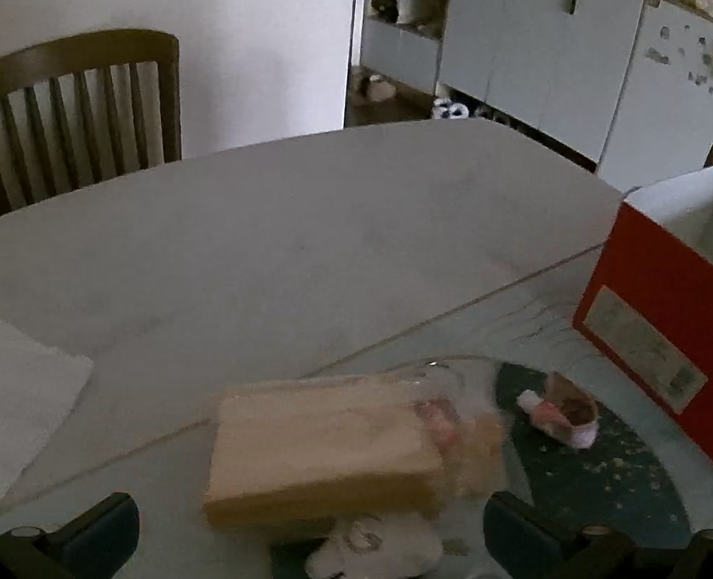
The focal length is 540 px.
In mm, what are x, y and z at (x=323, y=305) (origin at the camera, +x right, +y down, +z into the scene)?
(-22, 11, 366)

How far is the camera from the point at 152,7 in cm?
97.3

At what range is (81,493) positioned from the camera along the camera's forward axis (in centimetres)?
23.5

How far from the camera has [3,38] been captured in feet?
2.633

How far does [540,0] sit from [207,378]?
2342mm

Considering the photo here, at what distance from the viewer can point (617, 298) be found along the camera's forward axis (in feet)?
1.119

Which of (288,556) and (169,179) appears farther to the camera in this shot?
(169,179)

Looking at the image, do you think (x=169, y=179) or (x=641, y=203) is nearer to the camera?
(x=641, y=203)

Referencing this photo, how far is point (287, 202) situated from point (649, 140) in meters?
1.941

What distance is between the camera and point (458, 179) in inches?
21.21

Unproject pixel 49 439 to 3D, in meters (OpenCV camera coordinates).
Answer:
(-0.172, 0.080, 0.257)

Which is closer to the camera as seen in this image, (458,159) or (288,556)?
(288,556)

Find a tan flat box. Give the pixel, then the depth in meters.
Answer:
(318, 458), 0.221 meters

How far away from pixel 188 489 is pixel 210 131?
44.75 inches

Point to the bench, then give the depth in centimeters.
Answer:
[246, 235], 42.1 centimeters

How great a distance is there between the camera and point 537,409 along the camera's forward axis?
0.970 feet

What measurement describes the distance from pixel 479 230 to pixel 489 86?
7.399 ft

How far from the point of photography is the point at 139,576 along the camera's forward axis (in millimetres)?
208

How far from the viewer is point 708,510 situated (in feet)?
0.873
